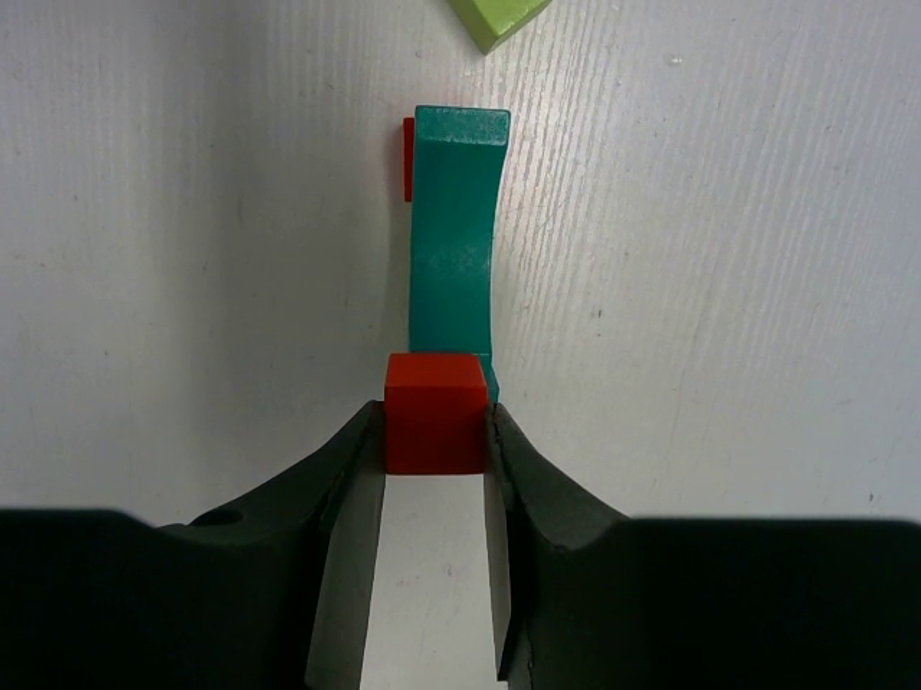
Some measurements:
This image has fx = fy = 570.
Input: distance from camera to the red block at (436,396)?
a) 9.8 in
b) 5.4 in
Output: b
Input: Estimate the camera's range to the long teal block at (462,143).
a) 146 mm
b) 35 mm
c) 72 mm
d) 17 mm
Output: a
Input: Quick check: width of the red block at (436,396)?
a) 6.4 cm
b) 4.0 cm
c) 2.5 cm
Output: c
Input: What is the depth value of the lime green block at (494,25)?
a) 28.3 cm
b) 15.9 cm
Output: b
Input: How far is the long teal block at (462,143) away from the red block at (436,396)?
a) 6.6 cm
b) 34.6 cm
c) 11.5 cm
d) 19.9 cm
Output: a
